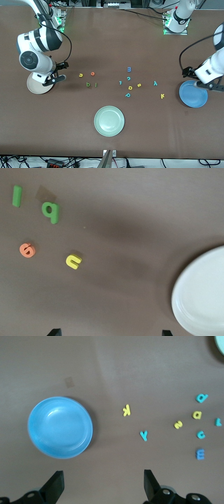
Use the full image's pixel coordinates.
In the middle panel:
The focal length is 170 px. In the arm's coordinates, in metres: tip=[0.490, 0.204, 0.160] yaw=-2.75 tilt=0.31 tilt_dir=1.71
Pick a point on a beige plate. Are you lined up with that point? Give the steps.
Beige plate: pixel (223, 293)
Spot straight below the gripper: (124, 267)
Gap right in the picture ≈ 0.185 m
Gap up in the picture ≈ -0.046 m
Picture right, in the arm's axes = (cos(yaw), sin(yaw)) = (cos(-2.75), sin(-2.75)) = (-0.924, -0.382)
Picture up, in the arm's axes = (-sin(yaw), cos(yaw)) = (0.382, -0.924)
Move = gap right × picture right + gap up × picture up = 0.185 × (-0.924, -0.382) + (-0.046) × (0.382, -0.924) = (-0.189, -0.028) m
New position = tip + move = (0.490, 0.204) + (-0.189, -0.028) = (0.301, 0.176) m
Length of the move = √((-0.189)² + (-0.028)²) = 0.191 m
Lined up (within 0.02 m)? 0.191 ≥ 0.02, so no
